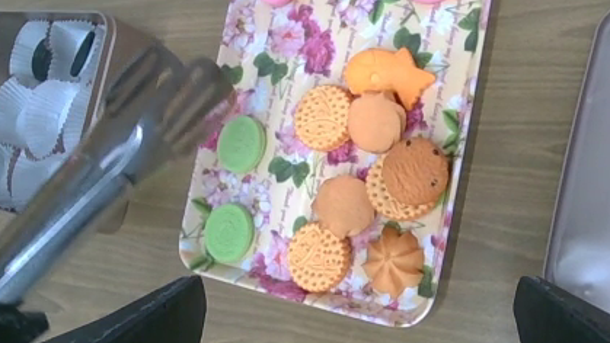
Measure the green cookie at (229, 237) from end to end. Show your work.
Physical span ≈ 4.4 cm
Edge pixels: (229, 204), (229, 262)
Span in pixels = 262 - 204 = 58 px
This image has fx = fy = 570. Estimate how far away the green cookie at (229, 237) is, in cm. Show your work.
Depth = focal length × physical span / span in pixels = 570 × 4.4 / 58 = 43.2 cm
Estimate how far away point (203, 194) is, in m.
0.450
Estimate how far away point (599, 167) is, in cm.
32.6
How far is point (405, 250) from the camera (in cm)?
36.1
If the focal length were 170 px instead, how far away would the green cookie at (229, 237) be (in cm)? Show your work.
Depth = focal length × physical span / span in pixels = 170 × 4.4 / 58 = 12.9 cm
